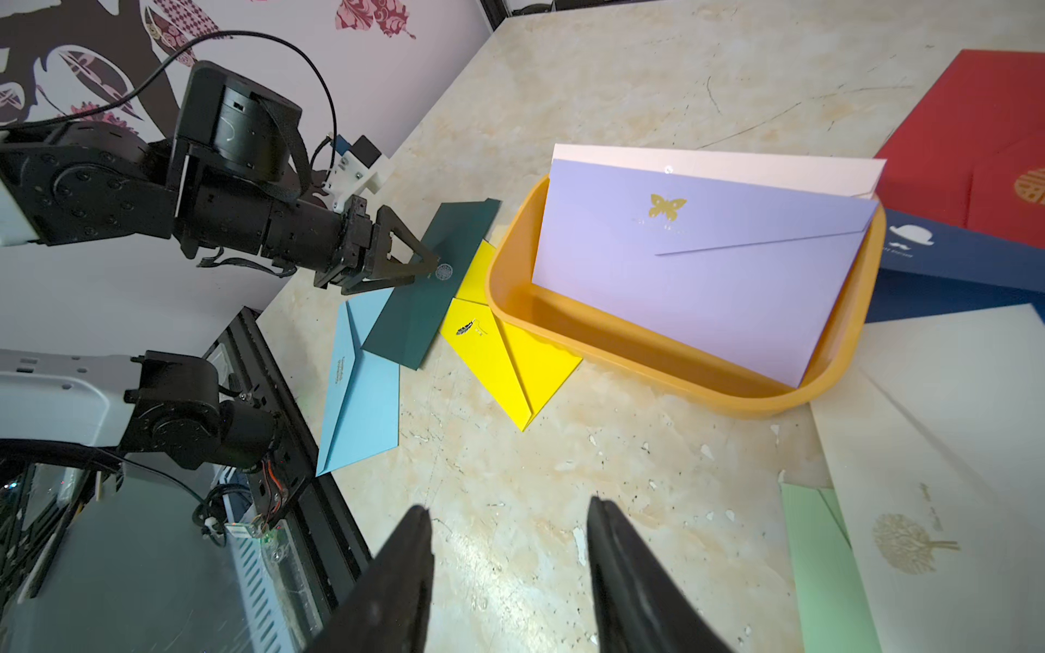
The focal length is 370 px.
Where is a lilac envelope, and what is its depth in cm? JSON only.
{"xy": [727, 277], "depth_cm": 25.2}
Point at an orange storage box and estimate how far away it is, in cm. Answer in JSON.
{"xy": [669, 355], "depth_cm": 28.4}
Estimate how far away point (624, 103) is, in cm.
44.3
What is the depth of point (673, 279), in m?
0.275
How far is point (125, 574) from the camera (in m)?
0.464
